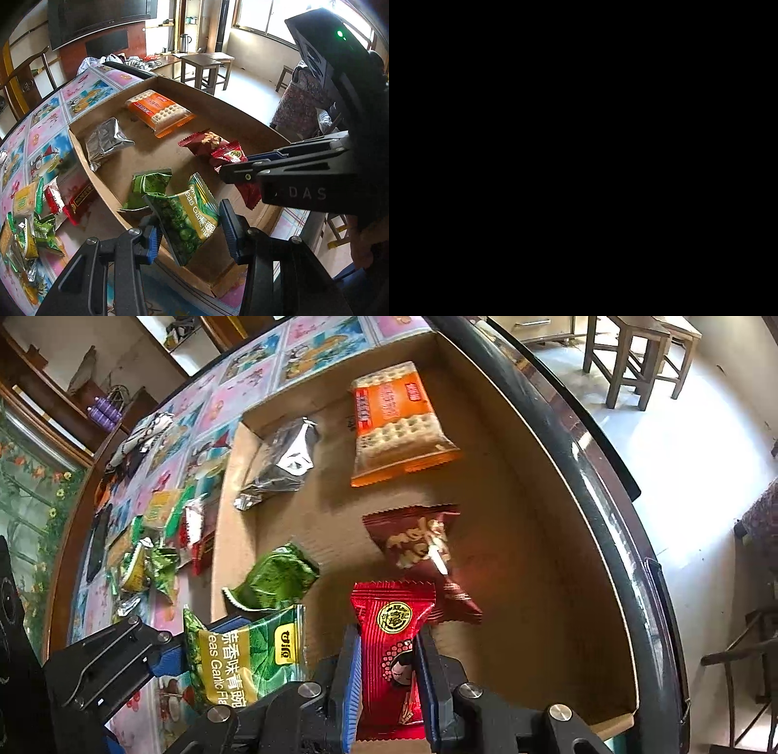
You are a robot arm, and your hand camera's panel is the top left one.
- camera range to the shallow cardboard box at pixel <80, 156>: 154 mm
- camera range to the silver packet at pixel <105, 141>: 172 mm
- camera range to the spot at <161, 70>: 1452 mm
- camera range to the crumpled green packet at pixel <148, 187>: 144 mm
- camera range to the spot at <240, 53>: 2235 mm
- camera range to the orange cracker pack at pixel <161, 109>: 218 mm
